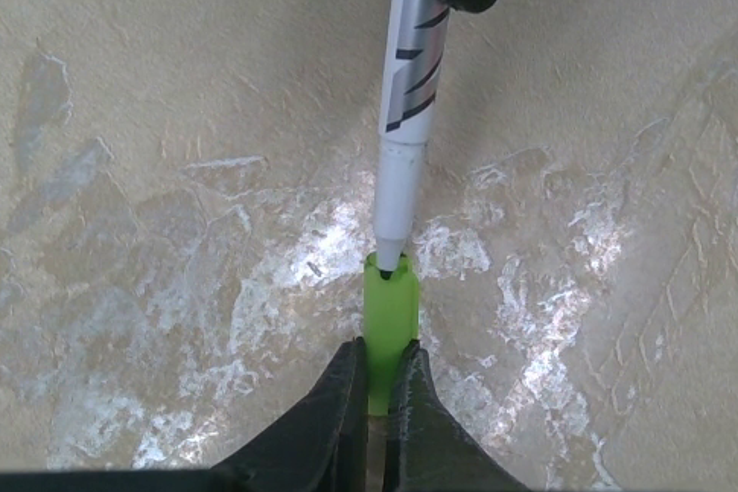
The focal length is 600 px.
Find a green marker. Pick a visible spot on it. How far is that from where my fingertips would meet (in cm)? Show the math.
Where the fingertips would meet: pixel (383, 365), depth ≈ 14.8 cm
Green marker: pixel (391, 319), depth ≈ 13.6 cm
Forward = object depth - fingertip depth = 13.6 - 14.8 = -1.2 cm
Right of the fingertips ≈ 0.3 cm
Down from the fingertips ≈ -1.3 cm
Straight-line distance = √(forward² + right² + down²) = √((-1.2)² + 0.3² + (-1.3)²) = 1.8 cm
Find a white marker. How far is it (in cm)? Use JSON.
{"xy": [417, 17], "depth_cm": 9.7}
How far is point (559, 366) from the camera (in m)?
0.16
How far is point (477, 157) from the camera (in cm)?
16.7
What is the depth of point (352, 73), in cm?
16.7
